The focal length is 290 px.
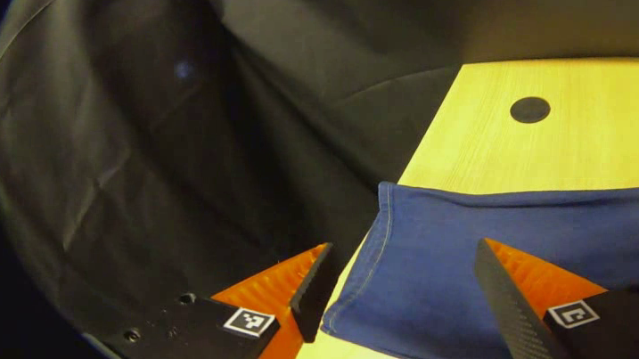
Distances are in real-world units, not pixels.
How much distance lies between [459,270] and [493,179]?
0.270 feet

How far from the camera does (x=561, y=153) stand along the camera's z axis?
0.155 m

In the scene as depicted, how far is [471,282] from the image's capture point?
0.493 ft

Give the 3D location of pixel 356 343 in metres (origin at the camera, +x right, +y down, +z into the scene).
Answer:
(0.015, 0.128, 0.165)

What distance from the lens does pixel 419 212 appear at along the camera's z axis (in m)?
0.207

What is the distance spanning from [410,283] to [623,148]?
19.5 centimetres

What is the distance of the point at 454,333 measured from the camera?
0.444 feet

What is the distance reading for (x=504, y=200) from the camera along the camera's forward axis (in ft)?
0.537

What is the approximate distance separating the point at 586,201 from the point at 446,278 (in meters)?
0.109

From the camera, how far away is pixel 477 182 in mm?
191

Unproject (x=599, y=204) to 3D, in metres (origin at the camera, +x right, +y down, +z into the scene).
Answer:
(0.171, 0.029, 0.116)

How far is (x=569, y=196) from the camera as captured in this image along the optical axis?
13.1 centimetres

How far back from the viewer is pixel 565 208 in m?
0.133

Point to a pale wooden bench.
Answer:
(633, 109)

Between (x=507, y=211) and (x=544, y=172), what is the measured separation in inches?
1.77
